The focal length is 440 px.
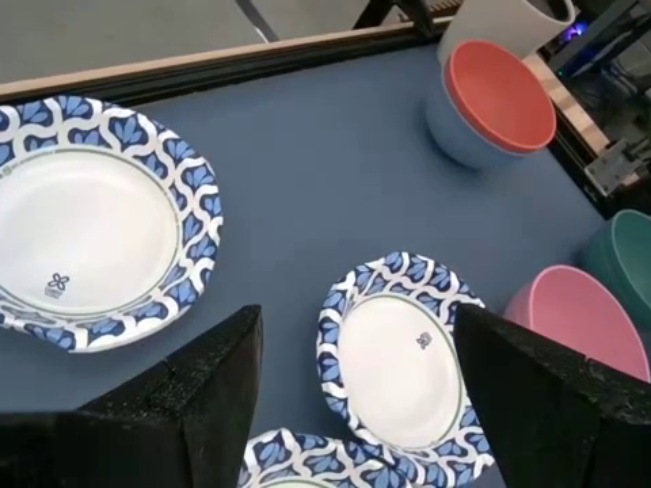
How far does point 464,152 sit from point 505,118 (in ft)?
0.290

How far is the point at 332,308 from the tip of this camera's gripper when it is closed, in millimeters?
228

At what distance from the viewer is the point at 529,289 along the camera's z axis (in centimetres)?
40.5

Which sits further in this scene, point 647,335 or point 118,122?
point 647,335

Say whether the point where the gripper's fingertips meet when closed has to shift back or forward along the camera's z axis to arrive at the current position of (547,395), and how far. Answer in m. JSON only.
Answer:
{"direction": "back", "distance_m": 0.040}

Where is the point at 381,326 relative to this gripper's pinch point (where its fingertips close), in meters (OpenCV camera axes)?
(0.042, 0.054, 0.288)

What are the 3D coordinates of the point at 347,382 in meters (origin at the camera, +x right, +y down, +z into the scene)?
(0.018, 0.113, 0.357)

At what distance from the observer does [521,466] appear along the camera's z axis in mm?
78

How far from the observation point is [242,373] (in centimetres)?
8.4

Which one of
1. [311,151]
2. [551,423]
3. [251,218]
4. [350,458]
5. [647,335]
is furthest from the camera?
[647,335]

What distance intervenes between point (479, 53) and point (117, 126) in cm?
43.6

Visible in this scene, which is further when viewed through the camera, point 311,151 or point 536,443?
point 311,151

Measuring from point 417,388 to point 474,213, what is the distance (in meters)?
0.239

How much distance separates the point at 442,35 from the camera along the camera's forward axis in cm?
64.1

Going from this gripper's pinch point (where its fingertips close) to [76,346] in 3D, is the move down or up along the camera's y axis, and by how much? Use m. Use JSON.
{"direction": "down", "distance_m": 0.038}

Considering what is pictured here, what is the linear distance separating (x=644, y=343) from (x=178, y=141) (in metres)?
0.594

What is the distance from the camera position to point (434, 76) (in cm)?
62.8

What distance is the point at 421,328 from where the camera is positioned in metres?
0.416

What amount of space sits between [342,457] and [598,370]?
0.252m

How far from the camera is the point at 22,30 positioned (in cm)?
125.2

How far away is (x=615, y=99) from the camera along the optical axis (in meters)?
2.528

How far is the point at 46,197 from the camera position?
31.0cm

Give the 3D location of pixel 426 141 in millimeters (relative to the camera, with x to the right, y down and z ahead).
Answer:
(126, -128, 552)

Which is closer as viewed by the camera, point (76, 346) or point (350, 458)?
point (76, 346)

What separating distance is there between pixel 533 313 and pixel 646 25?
2726 mm

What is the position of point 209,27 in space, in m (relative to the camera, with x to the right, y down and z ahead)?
(-0.420, -0.782, 1.578)

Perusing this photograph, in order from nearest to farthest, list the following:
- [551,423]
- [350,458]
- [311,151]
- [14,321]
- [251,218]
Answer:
[551,423]
[14,321]
[350,458]
[251,218]
[311,151]
